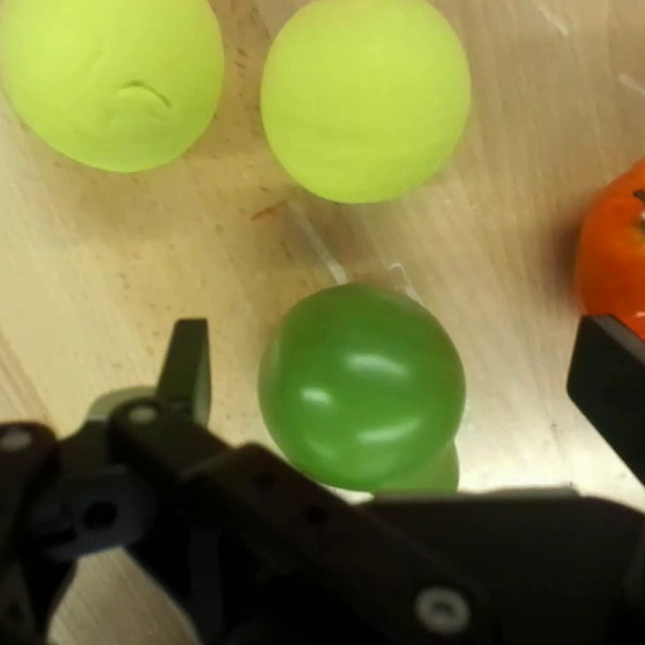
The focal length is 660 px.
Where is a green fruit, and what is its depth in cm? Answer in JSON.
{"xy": [362, 368], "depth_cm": 20.0}
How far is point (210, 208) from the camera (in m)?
0.24
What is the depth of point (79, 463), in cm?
10.5
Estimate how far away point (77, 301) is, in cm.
24.1
